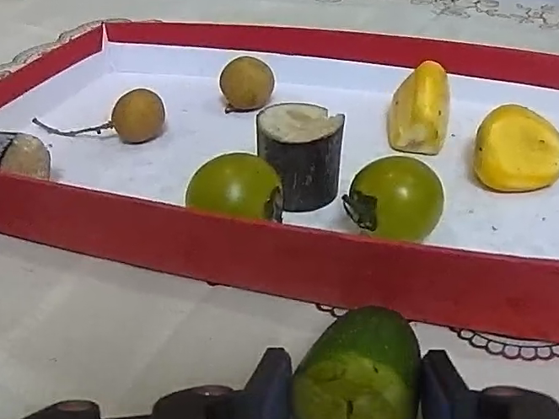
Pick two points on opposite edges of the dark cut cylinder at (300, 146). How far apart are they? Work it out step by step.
True size ≈ 4.5 cm
Edge pixels: (300, 103), (300, 212)
Apparent size = 212 - 103 = 109 px
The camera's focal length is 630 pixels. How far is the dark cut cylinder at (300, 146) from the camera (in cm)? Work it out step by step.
Depth = focal length × true size / apparent size = 630 × 4.5 / 109 = 26.0 cm
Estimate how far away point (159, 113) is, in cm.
29.2
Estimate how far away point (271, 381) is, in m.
0.11
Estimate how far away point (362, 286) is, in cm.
19.4
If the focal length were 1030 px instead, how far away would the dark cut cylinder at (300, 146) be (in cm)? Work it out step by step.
Depth = focal length × true size / apparent size = 1030 × 4.5 / 109 = 42.5 cm
